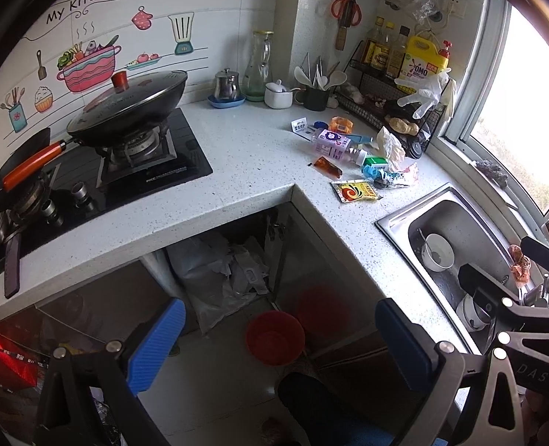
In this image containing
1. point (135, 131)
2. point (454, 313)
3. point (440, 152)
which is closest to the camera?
point (454, 313)

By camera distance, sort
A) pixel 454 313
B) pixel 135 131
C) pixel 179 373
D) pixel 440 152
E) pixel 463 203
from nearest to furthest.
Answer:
pixel 454 313, pixel 135 131, pixel 463 203, pixel 440 152, pixel 179 373

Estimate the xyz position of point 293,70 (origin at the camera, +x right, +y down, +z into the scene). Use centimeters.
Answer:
(6.6, -54.5, 67.3)

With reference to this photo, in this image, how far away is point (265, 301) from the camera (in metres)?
1.05

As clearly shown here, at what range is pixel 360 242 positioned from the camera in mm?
377

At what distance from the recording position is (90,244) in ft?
1.05

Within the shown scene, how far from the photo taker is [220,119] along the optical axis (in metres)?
0.63

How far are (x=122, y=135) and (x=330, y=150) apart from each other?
1.514 ft

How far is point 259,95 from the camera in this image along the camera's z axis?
721mm

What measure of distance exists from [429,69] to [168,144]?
789 millimetres

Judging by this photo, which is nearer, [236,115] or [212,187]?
[212,187]

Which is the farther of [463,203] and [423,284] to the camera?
[463,203]

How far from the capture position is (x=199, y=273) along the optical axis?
28.34 inches

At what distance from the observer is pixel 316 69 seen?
2.235ft

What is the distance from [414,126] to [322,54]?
0.42 metres

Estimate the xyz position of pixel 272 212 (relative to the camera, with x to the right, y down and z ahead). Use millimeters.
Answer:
(-5, -30, 632)

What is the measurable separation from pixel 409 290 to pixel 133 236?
1.595 ft

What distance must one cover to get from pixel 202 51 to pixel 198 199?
1.958 feet

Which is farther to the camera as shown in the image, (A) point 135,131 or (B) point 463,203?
(B) point 463,203

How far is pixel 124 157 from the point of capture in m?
0.46

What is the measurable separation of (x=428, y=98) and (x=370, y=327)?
62.6 centimetres

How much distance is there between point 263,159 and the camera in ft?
1.66

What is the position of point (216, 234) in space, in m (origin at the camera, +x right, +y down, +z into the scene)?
(-0.194, 0.038, 0.747)
